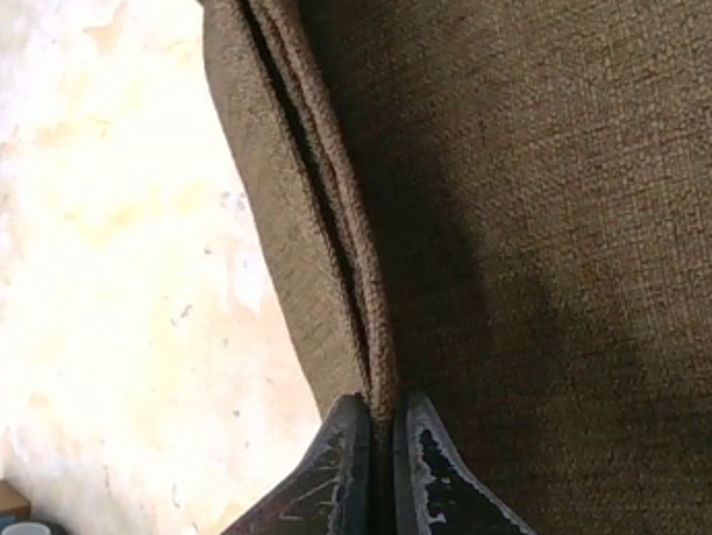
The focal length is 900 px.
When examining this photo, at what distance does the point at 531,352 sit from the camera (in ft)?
0.510

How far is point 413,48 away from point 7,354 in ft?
0.741

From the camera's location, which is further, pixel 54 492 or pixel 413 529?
pixel 54 492

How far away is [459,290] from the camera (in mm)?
166

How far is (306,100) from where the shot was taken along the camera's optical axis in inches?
6.31

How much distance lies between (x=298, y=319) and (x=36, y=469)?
0.184 meters

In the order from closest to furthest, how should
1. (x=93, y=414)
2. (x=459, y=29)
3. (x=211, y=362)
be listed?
(x=459, y=29) < (x=211, y=362) < (x=93, y=414)

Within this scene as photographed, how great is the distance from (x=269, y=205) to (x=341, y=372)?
0.040 meters

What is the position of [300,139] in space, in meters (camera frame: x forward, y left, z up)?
(0.162, 0.010, 0.023)

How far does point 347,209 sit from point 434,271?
0.028m

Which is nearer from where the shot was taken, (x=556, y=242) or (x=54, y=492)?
(x=556, y=242)

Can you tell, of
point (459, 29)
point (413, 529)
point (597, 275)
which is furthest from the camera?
point (459, 29)

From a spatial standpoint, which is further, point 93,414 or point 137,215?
point 93,414

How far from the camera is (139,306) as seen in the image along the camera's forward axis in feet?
0.872

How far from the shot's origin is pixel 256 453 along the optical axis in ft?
0.743

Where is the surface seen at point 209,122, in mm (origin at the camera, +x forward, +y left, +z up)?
(238, 38, 38)

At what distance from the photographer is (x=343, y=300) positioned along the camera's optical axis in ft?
0.498

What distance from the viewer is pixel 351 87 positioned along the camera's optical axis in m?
0.185

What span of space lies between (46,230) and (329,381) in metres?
0.176

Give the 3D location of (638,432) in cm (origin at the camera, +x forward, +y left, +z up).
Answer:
(14.1, -4.6, -2.7)

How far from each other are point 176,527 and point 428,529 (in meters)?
0.182

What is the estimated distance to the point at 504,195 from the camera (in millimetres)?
159

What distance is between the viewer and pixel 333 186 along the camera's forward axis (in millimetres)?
155
